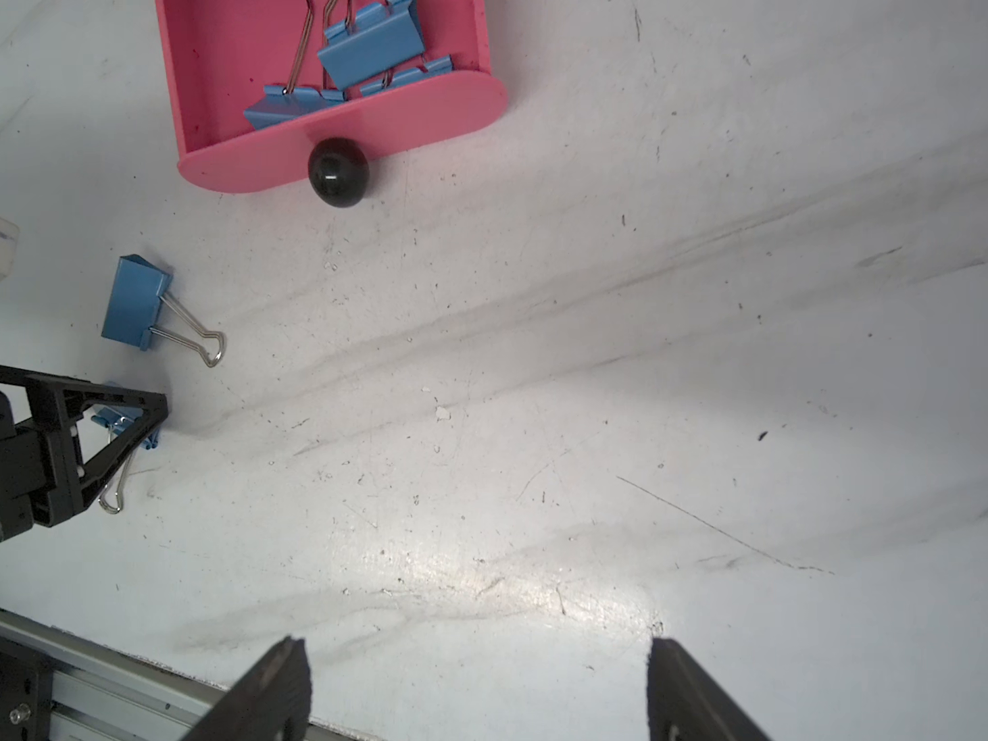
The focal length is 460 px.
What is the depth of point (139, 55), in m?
0.30
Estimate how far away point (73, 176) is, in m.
0.31
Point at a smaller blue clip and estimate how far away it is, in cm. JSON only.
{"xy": [280, 105], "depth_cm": 24.6}
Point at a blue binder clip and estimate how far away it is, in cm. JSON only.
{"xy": [140, 288], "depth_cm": 27.9}
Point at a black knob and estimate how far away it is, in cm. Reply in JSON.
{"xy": [338, 164], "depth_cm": 22.3}
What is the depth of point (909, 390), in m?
0.19
